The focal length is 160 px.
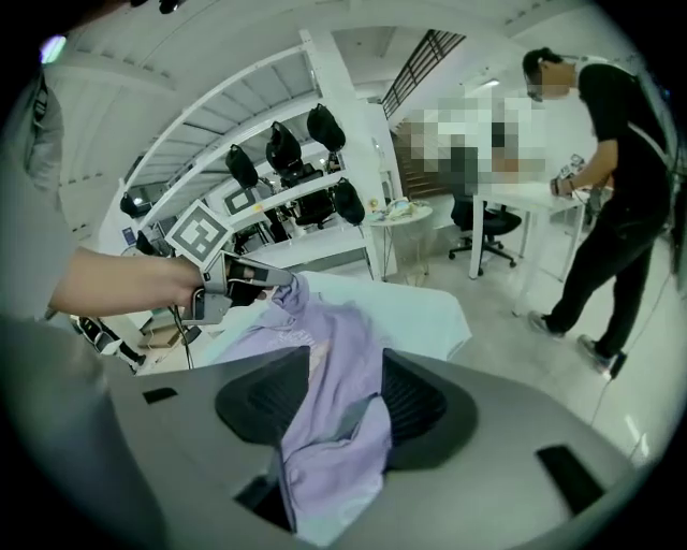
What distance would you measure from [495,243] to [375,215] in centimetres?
141.4

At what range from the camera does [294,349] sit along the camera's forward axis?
0.094m

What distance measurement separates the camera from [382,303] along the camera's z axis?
41.2 cm

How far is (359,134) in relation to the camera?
101.2cm

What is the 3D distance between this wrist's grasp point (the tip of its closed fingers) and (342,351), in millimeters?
231

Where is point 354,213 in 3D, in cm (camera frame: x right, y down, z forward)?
(4.8, -31.8, 85.1)

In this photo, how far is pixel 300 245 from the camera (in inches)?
50.80

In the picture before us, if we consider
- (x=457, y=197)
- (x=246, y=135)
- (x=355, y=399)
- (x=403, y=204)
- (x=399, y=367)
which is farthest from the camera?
(x=457, y=197)

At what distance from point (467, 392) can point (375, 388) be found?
8.66 inches

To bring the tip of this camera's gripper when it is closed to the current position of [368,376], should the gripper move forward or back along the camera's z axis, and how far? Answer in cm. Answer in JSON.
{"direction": "forward", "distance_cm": 13.1}

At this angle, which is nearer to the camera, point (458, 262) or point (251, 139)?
point (251, 139)

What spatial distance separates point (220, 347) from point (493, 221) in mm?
1850

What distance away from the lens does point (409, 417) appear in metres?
0.060

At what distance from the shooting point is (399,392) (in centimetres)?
7.1

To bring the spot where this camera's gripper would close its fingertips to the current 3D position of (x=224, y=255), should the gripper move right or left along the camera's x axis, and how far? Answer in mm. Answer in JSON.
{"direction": "left", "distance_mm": 148}

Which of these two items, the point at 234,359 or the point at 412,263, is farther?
the point at 412,263

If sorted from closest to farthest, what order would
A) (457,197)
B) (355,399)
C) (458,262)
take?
1. (355,399)
2. (457,197)
3. (458,262)

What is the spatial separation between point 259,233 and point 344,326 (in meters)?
3.498

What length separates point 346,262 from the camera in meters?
1.757

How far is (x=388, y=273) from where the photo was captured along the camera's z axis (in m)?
1.603

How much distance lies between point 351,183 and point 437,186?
3.545 metres

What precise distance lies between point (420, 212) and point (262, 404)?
44.50 inches

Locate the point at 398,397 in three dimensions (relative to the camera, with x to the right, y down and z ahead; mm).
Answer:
(28, 67, 71)

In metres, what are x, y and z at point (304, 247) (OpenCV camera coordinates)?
(-0.316, -0.183, 1.201)

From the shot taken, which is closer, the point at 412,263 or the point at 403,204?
the point at 403,204

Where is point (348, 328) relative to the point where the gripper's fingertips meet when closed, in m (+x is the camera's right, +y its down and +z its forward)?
(0.013, 0.078, 0.257)

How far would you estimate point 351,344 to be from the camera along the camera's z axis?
0.315 metres
